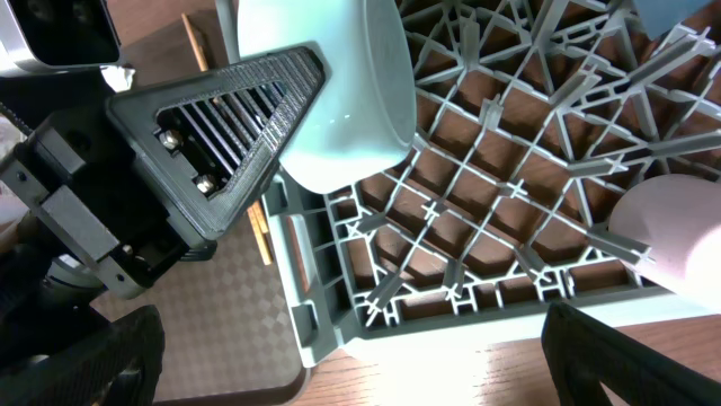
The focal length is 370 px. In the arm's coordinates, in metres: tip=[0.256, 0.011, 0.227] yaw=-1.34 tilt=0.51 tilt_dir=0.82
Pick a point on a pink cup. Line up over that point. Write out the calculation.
Pink cup: pixel (676, 227)
Spot straight below the gripper: (437, 239)
Offset right in the picture ≈ 0.135 m
Offset up in the picture ≈ 0.022 m
Picture right, in the arm's axes = (cos(yaw), sin(yaw)) = (cos(-1.34), sin(-1.34)) = (0.229, -0.973)
Picture up, in the arm's axes = (-sin(yaw), cos(yaw)) = (0.973, 0.229)
Move = offset right · picture right + offset up · picture up = 0.135 · (0.229, -0.973) + 0.022 · (0.973, 0.229) = (0.052, -0.126) m
Target = tip + move = (0.256, 0.011) + (0.052, -0.126) = (0.308, -0.115) m
Length of the move = √(0.052² + (-0.126)²) = 0.136 m
Lined up before moving (within 0.02 m)? 0.136 ≥ 0.02, so no
